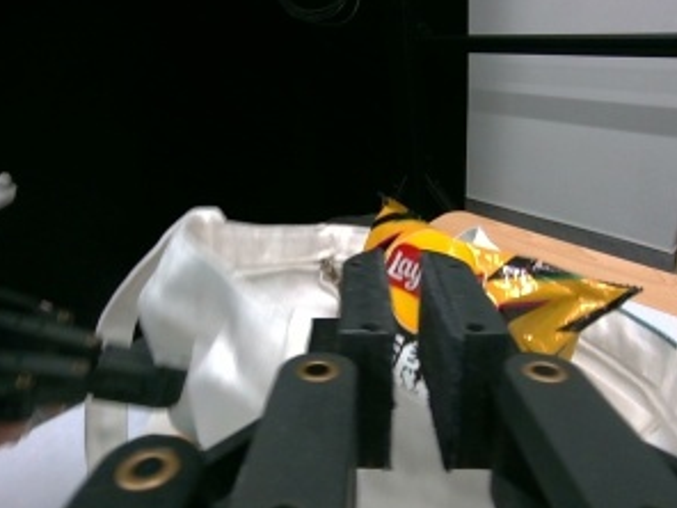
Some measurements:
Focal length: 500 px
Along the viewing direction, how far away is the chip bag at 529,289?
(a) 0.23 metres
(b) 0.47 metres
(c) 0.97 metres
a
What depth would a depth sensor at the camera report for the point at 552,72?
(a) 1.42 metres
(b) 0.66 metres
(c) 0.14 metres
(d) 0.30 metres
a
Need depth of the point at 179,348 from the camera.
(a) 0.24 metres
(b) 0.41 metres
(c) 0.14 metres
a
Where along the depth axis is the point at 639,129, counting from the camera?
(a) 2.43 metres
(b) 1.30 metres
b
